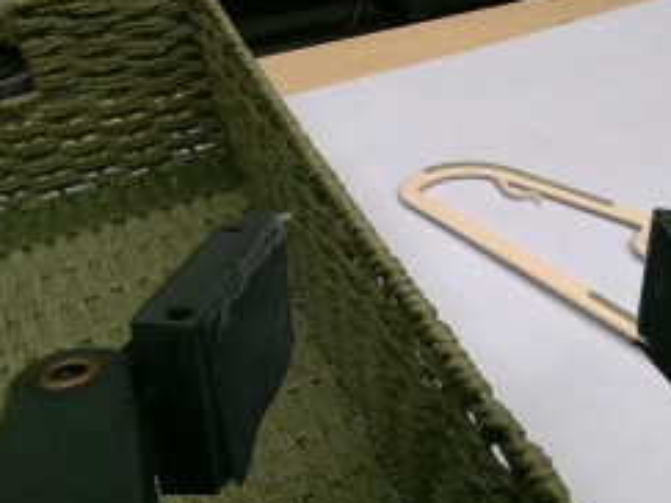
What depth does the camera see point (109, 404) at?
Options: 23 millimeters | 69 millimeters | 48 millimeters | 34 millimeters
69 millimeters
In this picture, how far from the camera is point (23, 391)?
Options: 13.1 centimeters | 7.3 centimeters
7.3 centimeters
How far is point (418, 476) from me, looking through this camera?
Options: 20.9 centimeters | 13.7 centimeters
20.9 centimeters
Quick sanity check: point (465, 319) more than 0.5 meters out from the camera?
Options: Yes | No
No
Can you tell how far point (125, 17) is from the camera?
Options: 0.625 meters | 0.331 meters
0.331 meters
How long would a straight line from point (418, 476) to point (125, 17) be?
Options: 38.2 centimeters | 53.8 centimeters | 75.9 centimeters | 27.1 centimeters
27.1 centimeters
